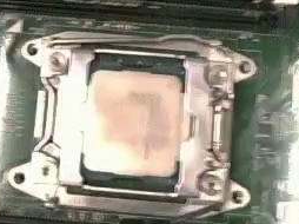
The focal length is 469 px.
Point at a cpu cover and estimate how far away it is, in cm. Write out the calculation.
Position in the image: (219, 127)
Edges: (35, 118), (231, 129)
Apparent size = √((231 - 35)² + (129 - 118)²) = 196 px
Real size ≈ 8.4 cm
Distance = focal length × real size / apparent size = 469 × 8.4 / 196 = 20.1 cm
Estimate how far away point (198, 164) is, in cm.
19.5
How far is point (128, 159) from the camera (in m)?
0.195
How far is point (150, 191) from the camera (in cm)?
19.5
